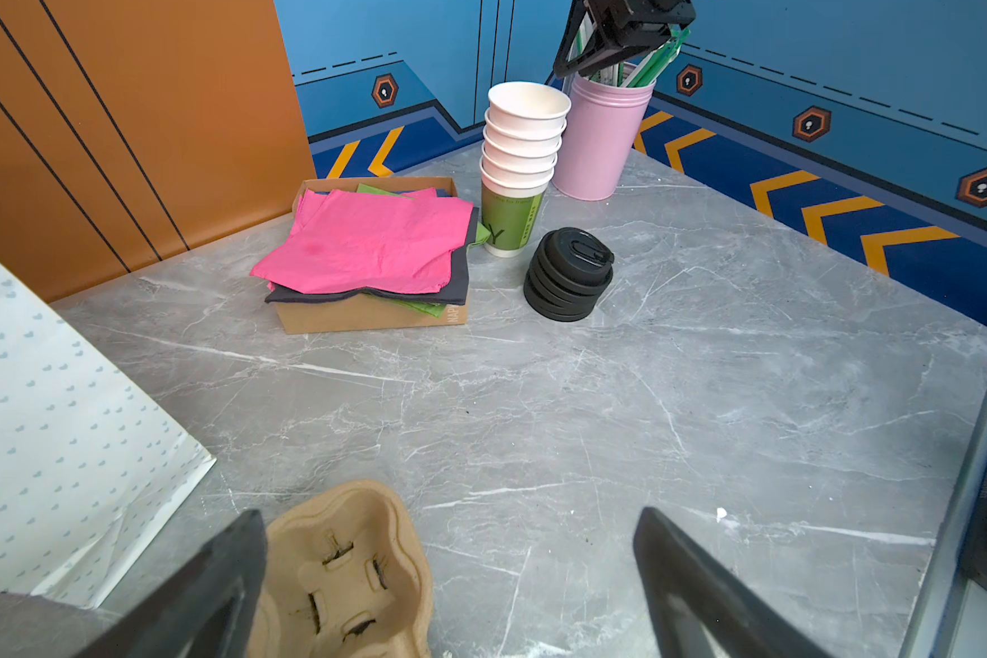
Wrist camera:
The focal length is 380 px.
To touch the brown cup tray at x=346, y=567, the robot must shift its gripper 0.073 metres to the left, 0.184 metres down and 0.105 metres forward.
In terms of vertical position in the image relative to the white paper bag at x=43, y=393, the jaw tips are further down.
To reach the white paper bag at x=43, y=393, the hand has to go left.
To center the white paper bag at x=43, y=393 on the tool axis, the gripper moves 0.214 metres to the left and 0.037 metres down.
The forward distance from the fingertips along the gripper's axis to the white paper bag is 0.102 metres.
